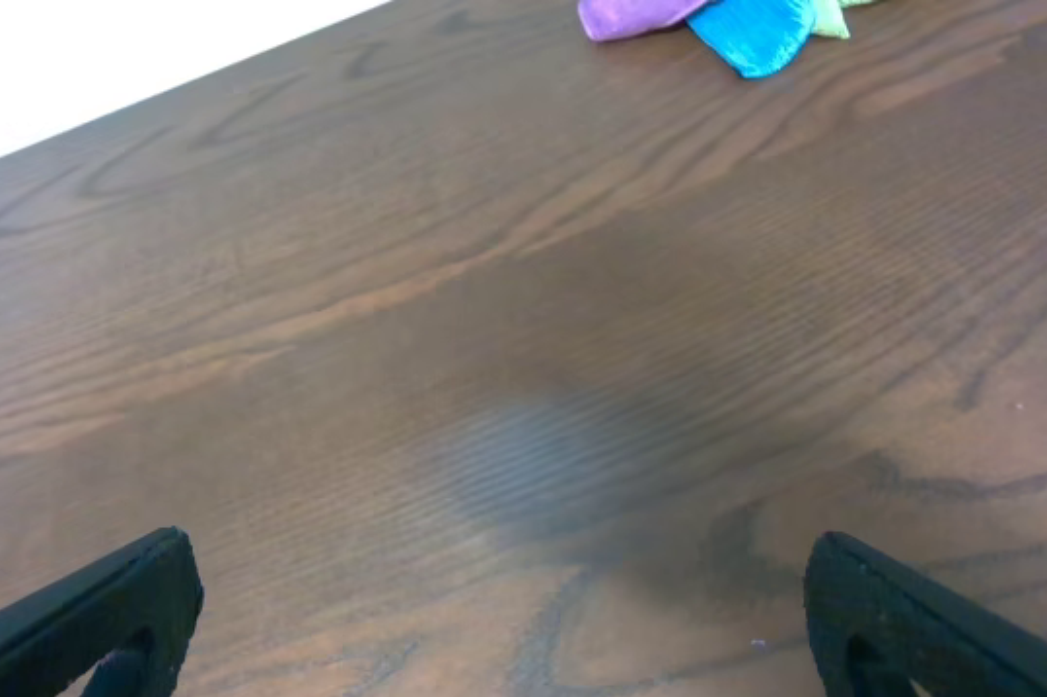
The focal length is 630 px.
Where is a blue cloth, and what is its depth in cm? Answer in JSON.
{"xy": [756, 30], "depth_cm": 42.4}
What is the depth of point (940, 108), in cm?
37.6
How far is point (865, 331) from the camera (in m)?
0.306
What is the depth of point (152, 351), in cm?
39.6
